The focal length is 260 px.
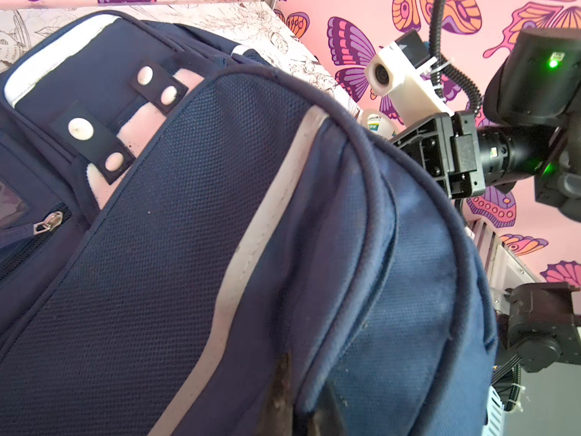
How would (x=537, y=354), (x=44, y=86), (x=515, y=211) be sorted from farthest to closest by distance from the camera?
(x=515, y=211) > (x=537, y=354) > (x=44, y=86)

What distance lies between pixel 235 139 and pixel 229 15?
1.865ft

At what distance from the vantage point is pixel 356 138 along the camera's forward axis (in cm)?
9.1

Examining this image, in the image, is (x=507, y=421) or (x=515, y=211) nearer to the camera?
(x=507, y=421)

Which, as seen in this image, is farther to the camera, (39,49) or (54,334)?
(39,49)

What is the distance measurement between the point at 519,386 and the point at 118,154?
0.62 m

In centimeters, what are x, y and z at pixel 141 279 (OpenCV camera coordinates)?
(-7.5, 2.9, 13.7)

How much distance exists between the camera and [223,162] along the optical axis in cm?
12.5

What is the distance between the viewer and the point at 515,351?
32.8 centimetres

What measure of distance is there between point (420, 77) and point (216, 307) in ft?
0.75

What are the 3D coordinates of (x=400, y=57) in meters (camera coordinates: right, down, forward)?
(0.093, -0.127, 0.220)

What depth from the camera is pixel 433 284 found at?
0.09 metres

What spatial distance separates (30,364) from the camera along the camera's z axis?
0.15m

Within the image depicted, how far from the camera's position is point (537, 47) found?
0.19 metres

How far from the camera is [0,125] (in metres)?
0.23

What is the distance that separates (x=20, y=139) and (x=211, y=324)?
9.37 inches

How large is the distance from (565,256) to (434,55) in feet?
1.96

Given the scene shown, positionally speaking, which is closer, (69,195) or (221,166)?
(221,166)

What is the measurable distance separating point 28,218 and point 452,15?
668 mm

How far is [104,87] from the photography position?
26.8 cm

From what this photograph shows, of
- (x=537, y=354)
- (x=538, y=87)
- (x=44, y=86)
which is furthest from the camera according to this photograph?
(x=537, y=354)

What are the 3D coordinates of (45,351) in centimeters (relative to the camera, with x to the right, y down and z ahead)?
(-13.1, 6.7, 14.6)

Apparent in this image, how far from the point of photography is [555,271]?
56.8 cm
